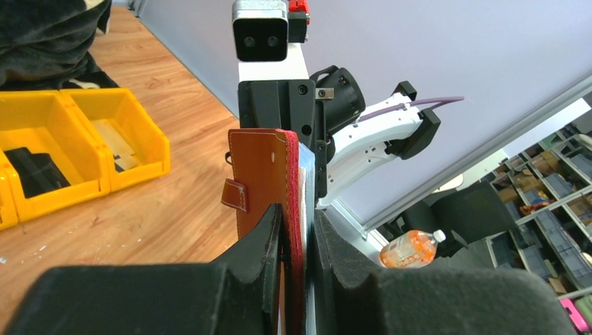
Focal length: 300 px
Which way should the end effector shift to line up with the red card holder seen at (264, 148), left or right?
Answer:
left
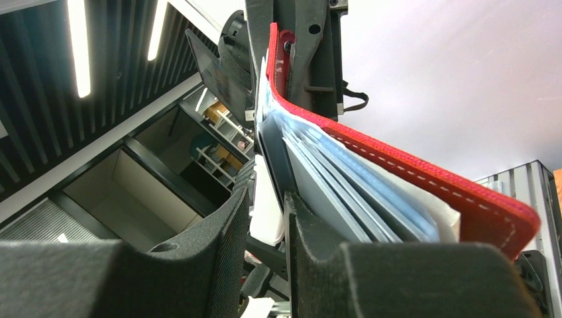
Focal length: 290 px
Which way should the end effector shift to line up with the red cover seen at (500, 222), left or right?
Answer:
right
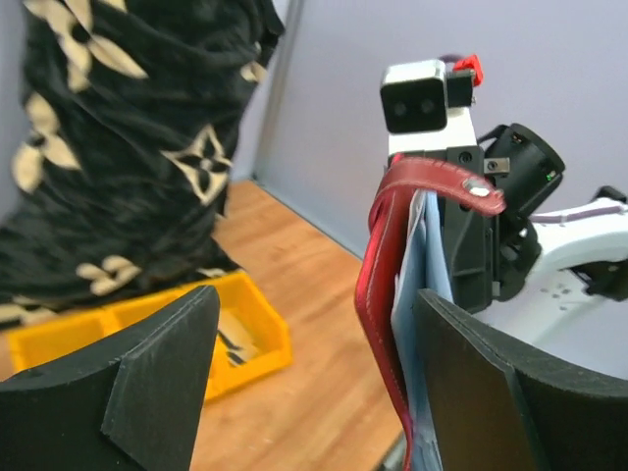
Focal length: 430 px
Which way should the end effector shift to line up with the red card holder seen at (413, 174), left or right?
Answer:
right
